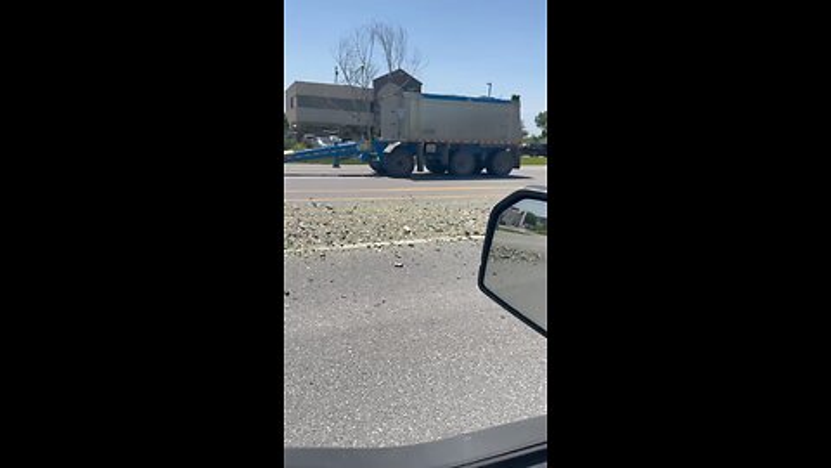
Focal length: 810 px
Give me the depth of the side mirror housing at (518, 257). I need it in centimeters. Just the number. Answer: 153.1
